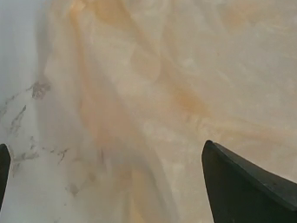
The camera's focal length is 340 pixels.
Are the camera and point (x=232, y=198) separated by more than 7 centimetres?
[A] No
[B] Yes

B

